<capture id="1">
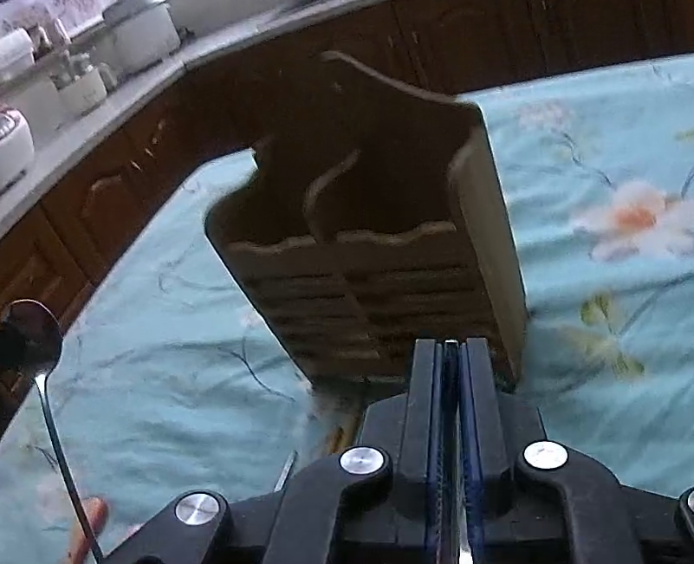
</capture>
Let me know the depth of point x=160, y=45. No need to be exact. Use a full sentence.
The distance between the camera and point x=160, y=45 comes out to 185 cm.

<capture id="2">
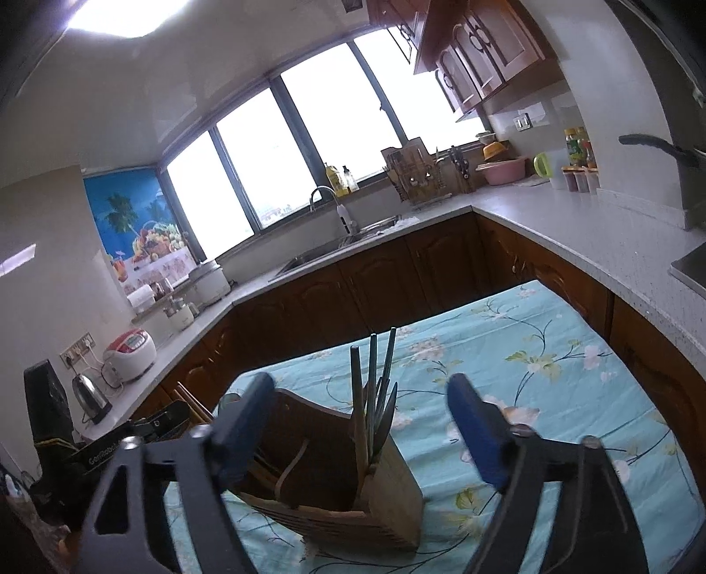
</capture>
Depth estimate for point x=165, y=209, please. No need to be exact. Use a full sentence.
The estimated depth of point x=165, y=209 from the camera is 189 cm.

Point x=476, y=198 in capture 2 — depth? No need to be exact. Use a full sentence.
As far as I can tell, point x=476, y=198 in capture 2 is 119 cm from the camera.

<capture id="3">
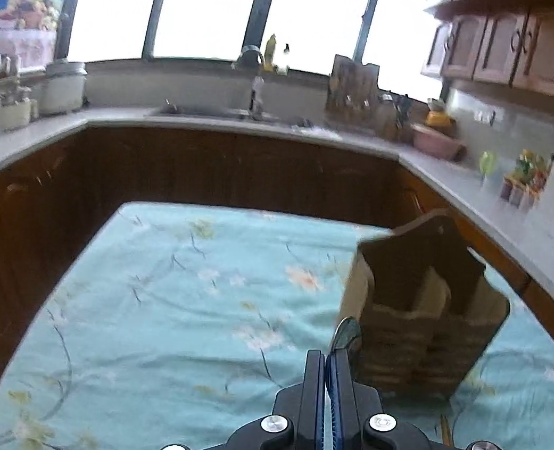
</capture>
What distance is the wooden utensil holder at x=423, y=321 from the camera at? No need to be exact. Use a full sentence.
The range from the camera to the wooden utensil holder at x=423, y=321 is 26 cm.

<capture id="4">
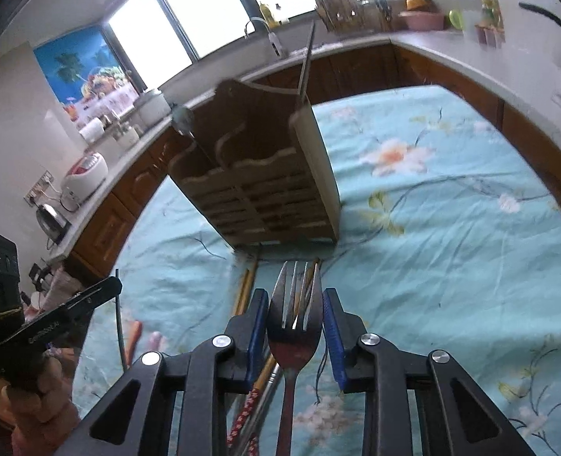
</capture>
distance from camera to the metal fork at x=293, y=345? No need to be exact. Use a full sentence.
The estimated depth of the metal fork at x=293, y=345 from the camera is 10 cm.

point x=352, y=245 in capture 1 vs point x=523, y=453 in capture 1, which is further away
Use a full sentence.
Comparing how far point x=352, y=245 in capture 1 and point x=523, y=453 in capture 1 are from the camera, the farther is point x=352, y=245 in capture 1.

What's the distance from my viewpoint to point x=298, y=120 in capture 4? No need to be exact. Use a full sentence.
The distance from the camera to point x=298, y=120 in capture 4 is 17 cm.

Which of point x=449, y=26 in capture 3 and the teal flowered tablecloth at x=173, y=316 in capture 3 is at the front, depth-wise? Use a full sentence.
Of the two, point x=449, y=26 in capture 3 and the teal flowered tablecloth at x=173, y=316 in capture 3, the one nearest the camera is the teal flowered tablecloth at x=173, y=316 in capture 3.

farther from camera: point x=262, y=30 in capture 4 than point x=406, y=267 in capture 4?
Yep.

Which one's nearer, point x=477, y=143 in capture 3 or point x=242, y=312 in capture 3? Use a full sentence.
From the camera's viewpoint, the closer of point x=477, y=143 in capture 3 and point x=242, y=312 in capture 3 is point x=242, y=312 in capture 3.

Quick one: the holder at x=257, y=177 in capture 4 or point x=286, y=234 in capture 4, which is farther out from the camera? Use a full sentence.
Seen from the camera, of point x=286, y=234 in capture 4 and the holder at x=257, y=177 in capture 4 the further one is point x=286, y=234 in capture 4.

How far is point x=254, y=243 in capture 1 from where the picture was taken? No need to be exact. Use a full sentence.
Looking through the camera, point x=254, y=243 in capture 1 is about 30 cm away.

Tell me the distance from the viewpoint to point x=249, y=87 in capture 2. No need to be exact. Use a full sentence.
The camera sees point x=249, y=87 in capture 2 at a depth of 163 cm.

